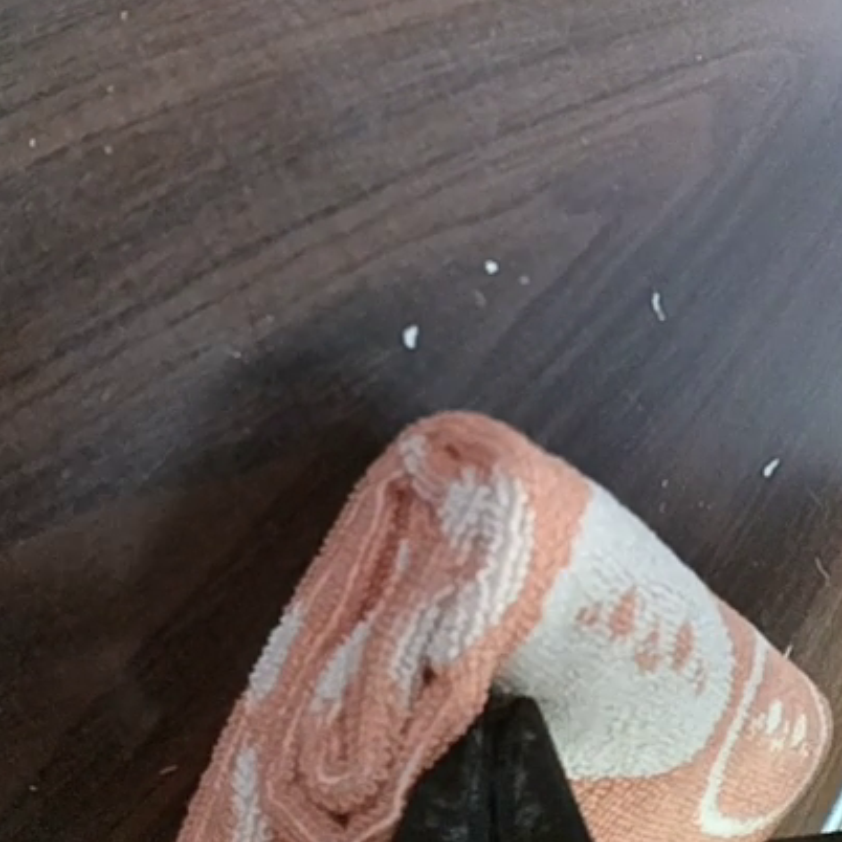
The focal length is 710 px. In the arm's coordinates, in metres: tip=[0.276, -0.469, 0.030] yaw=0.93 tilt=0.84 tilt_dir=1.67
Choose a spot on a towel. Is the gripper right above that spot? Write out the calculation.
Towel: pixel (478, 568)
Spot straight below the gripper: (407, 689)
Gap right in the image ~ -0.014 m (as if seen from straight overhead; perspective puts the point's pixel right of the landing spot)
Gap up in the image ~ 0.028 m
Image right, in the arm's axes = (cos(yaw), sin(yaw)) = (cos(0.93), sin(0.93)) = (0.598, 0.802)
Image up, in the arm's axes = (-sin(yaw), cos(yaw)) = (-0.802, 0.598)
Move = gap right * image right + gap up * image up = -0.014 * (0.598, 0.802) + 0.028 * (-0.802, 0.598) = (-0.031, 0.006) m
Target = tip + move = (0.276, -0.469) + (-0.031, 0.006) = (0.245, -0.463) m
Length of the move = sqrt((-0.031)**2 + 0.006**2) = 0.032 m
Lined up (within 0.02 m)? 0.032 >= 0.02, so no
